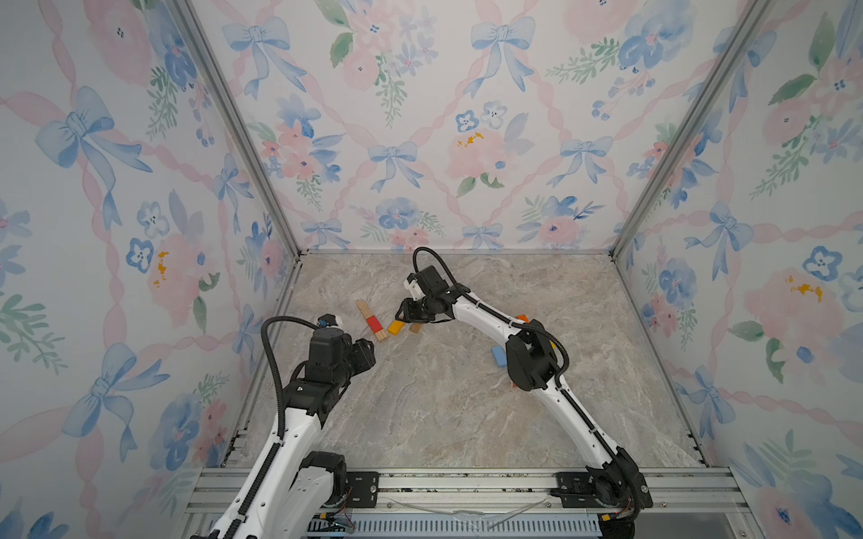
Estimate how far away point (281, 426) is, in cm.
50.2
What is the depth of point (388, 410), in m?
0.877
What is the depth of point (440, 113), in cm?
90.1
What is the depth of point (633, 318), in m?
1.059
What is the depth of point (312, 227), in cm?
118.4
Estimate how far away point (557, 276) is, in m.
1.168
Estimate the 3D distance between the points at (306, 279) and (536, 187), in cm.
82.5
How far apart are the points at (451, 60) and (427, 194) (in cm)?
37.6
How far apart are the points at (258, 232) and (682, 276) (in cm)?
125.4
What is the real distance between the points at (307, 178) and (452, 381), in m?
0.753
